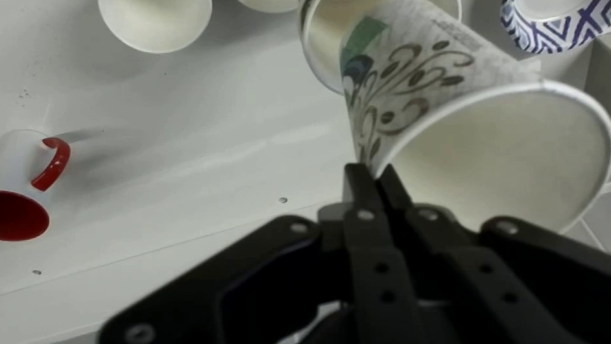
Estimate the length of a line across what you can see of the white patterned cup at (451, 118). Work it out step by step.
Physical size ~ 12.1 cm
Endpoints: (341, 54), (593, 201)
Size in the image = sqrt((593 - 341)**2 + (201 - 54)**2) = 292 px
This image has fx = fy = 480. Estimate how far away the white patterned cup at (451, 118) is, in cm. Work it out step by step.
Distance = focal length * physical size / size in the image = 480 * 12.1 / 292 = 19.9 cm
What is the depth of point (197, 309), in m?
0.093
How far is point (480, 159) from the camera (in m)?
0.206
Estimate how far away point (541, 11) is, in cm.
54.8
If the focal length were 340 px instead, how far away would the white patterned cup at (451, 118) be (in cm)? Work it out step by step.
Distance = focal length * physical size / size in the image = 340 * 12.1 / 292 = 14.1 cm
